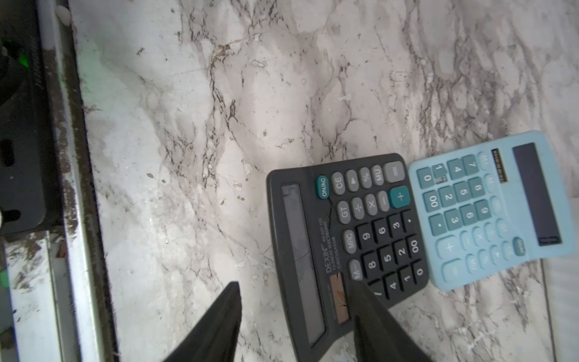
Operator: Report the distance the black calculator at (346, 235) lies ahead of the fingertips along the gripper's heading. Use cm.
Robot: 6
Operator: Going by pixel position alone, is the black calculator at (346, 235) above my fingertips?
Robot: yes
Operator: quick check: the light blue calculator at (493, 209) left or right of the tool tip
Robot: right
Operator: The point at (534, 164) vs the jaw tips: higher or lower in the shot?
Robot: higher
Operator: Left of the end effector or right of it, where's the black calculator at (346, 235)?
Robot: right
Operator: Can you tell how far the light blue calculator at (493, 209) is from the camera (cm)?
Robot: 20
